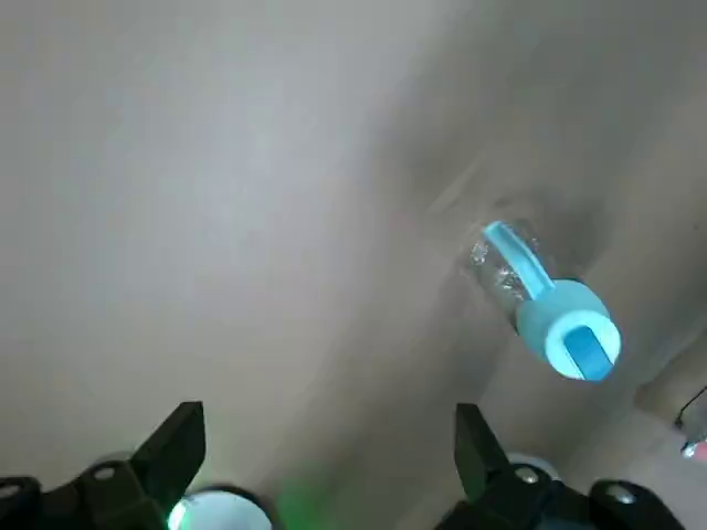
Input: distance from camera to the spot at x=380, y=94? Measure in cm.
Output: 44.3 cm
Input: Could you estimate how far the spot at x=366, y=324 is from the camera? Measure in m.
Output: 0.537 m
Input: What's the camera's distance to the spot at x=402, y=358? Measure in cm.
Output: 55.3 cm
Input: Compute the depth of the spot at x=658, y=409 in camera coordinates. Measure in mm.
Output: 567 mm
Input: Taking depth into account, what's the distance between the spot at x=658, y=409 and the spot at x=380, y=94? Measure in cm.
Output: 54.3 cm
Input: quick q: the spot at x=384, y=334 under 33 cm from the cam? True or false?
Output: false
